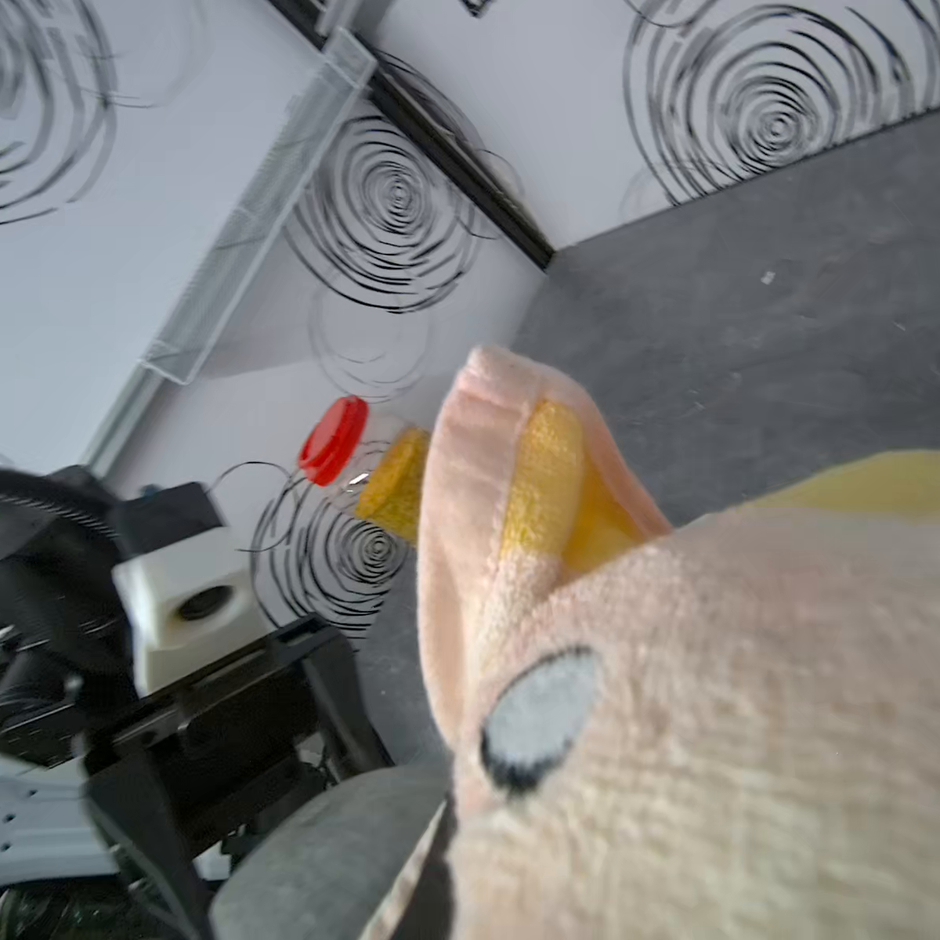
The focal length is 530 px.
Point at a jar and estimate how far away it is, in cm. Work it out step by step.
Pixel: (366, 448)
Endpoints: (349, 513), (396, 416)
Size in the image = sqrt((396 - 349)^2 + (513 - 416)^2) = 108 px
Physical size ≈ 12.7 cm
Depth = focal length * physical size / size in the image = 530 * 12.7 / 108 = 62.3 cm
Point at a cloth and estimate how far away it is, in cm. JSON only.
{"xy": [878, 706], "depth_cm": 4.8}
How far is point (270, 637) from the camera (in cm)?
25.1
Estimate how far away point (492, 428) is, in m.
0.100
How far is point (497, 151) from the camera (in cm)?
80.3
